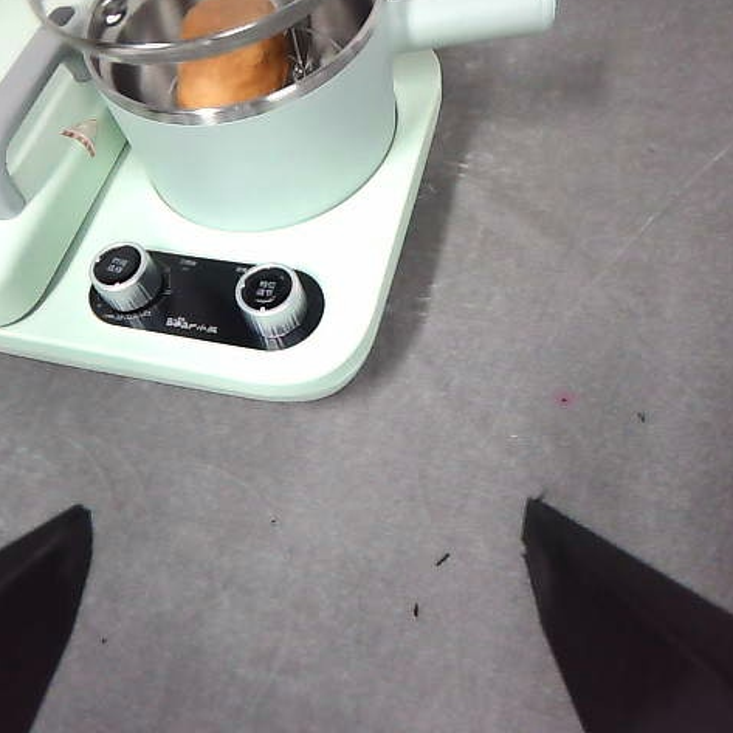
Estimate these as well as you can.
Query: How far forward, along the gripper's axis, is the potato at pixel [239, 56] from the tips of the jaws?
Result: 10.5 inches ahead.
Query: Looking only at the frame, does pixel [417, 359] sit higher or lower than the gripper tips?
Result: Pixel [417, 359] is higher in the frame.
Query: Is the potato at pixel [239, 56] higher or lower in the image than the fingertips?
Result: In the image, the potato at pixel [239, 56] appears higher than the fingertips.
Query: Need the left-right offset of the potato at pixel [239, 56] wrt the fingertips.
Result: Around 1.3 inches to the left.
